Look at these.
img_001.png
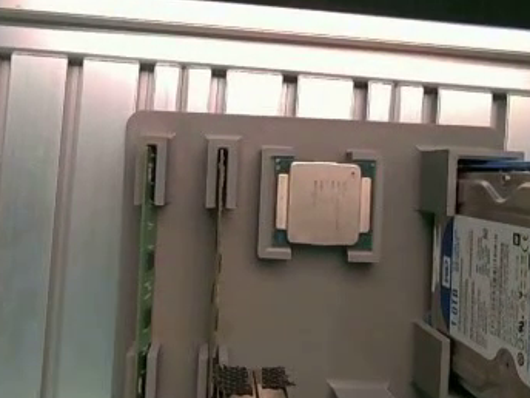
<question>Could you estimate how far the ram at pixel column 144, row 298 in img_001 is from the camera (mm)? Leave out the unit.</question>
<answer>309</answer>
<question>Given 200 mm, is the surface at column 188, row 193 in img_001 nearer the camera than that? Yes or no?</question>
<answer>no</answer>
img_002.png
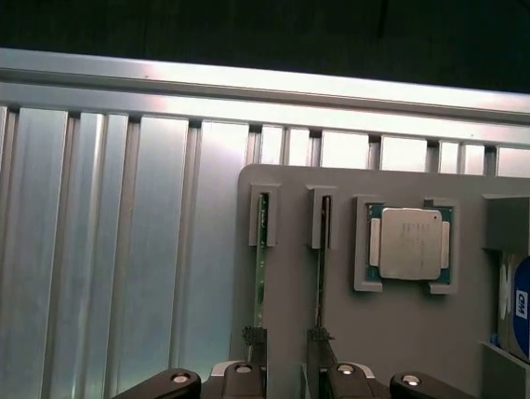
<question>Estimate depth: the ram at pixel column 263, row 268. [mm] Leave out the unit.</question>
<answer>221</answer>
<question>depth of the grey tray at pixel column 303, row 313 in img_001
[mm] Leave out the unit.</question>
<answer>334</answer>
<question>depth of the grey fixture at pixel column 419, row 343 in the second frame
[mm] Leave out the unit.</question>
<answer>231</answer>
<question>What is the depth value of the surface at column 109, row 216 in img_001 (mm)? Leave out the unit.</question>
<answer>328</answer>
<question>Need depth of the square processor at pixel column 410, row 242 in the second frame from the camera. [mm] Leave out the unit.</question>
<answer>219</answer>
